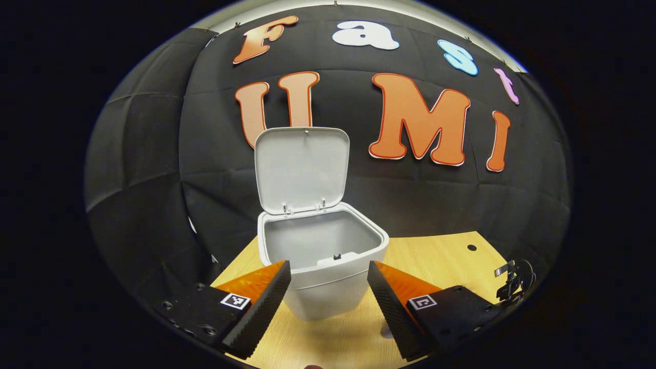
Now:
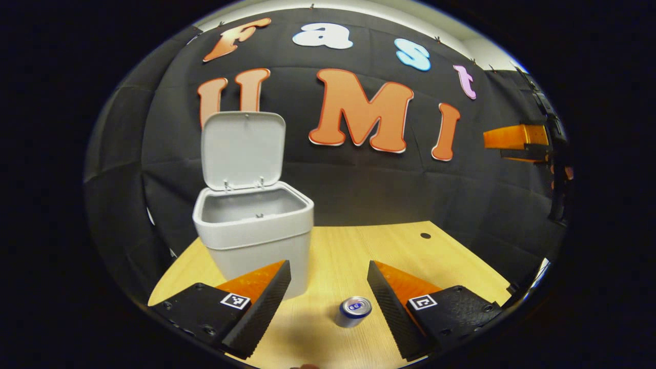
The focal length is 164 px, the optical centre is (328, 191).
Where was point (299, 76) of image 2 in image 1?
[351, 80]
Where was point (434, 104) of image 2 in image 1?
[488, 112]
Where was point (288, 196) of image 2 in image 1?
[351, 218]
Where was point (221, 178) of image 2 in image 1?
[280, 201]
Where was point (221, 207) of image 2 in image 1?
[278, 229]
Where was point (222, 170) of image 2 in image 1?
[280, 193]
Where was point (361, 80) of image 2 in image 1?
[419, 86]
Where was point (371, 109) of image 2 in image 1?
[432, 120]
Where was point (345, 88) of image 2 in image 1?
[404, 95]
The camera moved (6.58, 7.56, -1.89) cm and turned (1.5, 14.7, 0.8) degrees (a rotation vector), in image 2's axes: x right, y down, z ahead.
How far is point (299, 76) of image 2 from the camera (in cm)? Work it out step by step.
Match in image 1: (351, 80)
Lens distortion: too large to triangulate
Estimated depth ≈ 44.1 cm
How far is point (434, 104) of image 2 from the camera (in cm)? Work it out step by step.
Match in image 1: (488, 112)
Lens distortion: too large to triangulate
Estimated depth ≈ 52.2 cm
